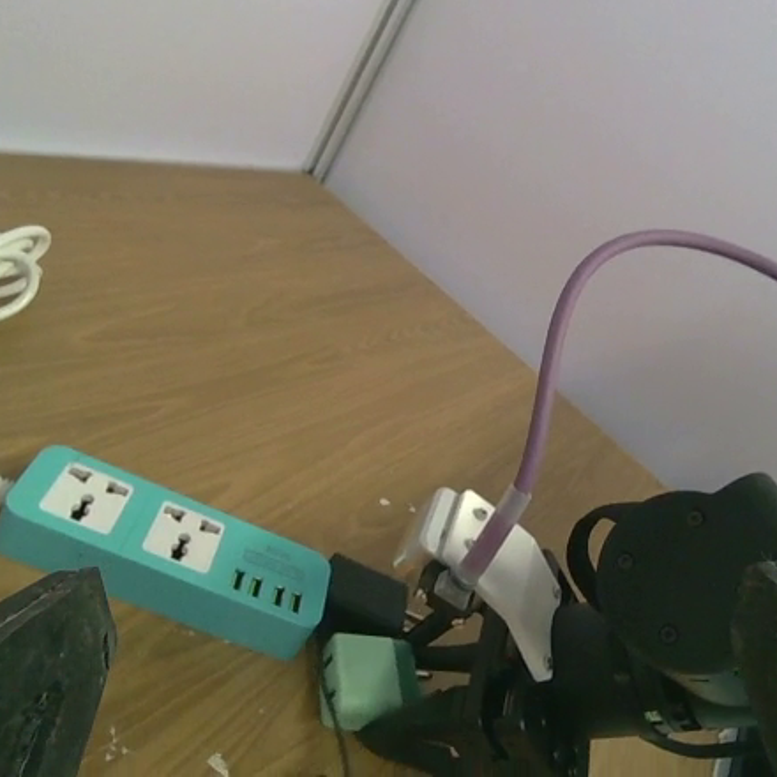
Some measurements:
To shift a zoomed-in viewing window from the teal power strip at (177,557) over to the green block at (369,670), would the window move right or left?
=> Right.
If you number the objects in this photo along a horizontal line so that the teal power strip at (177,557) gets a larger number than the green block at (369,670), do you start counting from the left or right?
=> Right.
